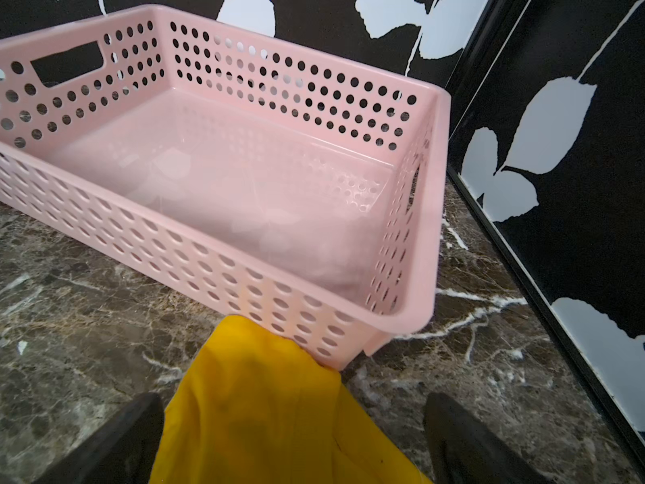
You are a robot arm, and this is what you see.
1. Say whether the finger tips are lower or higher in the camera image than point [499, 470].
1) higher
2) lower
1) higher
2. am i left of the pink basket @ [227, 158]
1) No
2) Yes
1) No
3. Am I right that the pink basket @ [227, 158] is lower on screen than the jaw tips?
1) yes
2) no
2) no
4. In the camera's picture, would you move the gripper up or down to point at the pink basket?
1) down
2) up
2) up
